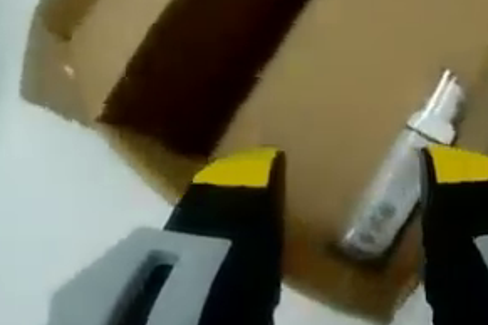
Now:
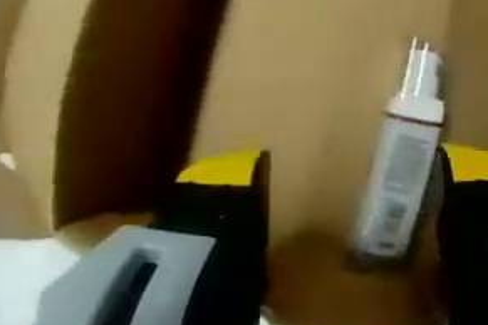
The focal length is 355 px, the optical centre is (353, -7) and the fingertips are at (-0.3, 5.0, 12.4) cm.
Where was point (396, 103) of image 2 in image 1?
[417, 119]
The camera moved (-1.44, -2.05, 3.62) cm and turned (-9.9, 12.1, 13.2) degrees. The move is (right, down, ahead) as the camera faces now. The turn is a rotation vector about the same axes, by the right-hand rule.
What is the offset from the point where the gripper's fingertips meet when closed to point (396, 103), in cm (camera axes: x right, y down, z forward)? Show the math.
Same point in image 1: (417, 119)
Lens distortion: small
Without the rotation = (417, 119) rotated by (9.9, -12.1, -13.2) degrees = (359, 43)
Shift in y = 43 - 103 = -60 px
Pixels from centre = 43 - (-7) = 50 px
Depth = (focal length * move down - pixels from centre * move ahead) / shift = (355 * (-2.05) - 50 * 3.62) / (-60) = (-727.75 - 181) / (-60) = -908.75 / (-60) = 15.1 cm
Right of the camera ≈ 1.9 cm
Down from the camera ≈ 4.9 cm
Offset = (right, down, depth) - fingertips = (1.9, 4.9, 15.1) - (-0.3, 5.0, 12.4) = (2.2, -0.1, 2.7) cm
Between the fingers? no
